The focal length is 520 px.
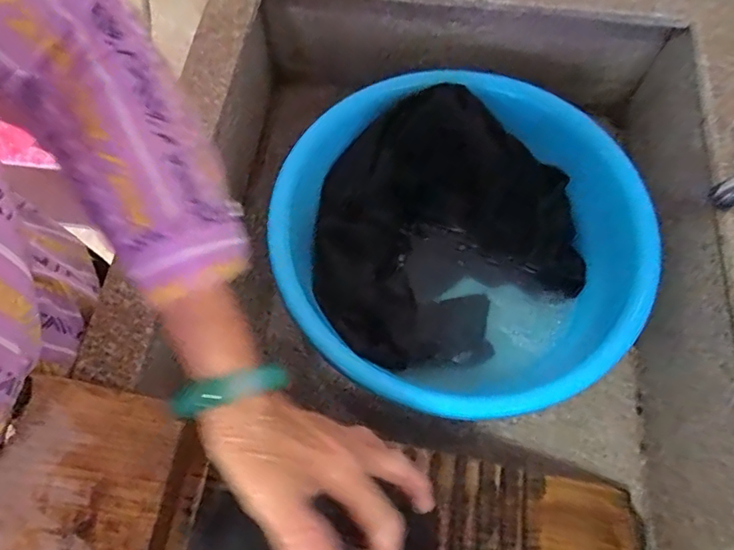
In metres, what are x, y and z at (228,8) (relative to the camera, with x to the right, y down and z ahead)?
(-0.136, -0.262, 0.512)

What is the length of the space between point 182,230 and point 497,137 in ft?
1.249

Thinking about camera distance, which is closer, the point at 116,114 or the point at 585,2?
the point at 116,114

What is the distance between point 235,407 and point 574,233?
417 mm

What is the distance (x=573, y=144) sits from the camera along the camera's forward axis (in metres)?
0.526

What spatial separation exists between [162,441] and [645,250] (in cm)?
45.8

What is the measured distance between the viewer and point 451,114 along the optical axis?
540 mm

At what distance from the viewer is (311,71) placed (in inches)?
26.33

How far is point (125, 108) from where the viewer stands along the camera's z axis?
0.255 m

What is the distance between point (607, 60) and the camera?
0.601 metres

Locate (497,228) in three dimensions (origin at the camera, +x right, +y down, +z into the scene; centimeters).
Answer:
(14.2, -5.0, 56.3)

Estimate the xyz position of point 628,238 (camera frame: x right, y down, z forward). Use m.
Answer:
(0.260, -0.036, 0.517)

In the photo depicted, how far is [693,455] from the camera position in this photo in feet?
1.378

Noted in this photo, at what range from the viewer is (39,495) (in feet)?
1.041

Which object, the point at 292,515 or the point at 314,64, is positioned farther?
the point at 314,64

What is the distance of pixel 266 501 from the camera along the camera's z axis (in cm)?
24.0

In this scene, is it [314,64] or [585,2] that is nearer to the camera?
[585,2]

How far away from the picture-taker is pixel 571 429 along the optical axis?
522mm

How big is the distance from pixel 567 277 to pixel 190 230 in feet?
1.336

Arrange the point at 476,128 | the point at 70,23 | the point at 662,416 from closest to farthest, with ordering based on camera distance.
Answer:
1. the point at 70,23
2. the point at 662,416
3. the point at 476,128

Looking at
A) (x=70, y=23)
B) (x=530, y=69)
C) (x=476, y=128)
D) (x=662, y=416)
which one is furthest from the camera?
(x=530, y=69)

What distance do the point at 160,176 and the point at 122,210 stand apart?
26 mm

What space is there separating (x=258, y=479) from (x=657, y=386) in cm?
40.5
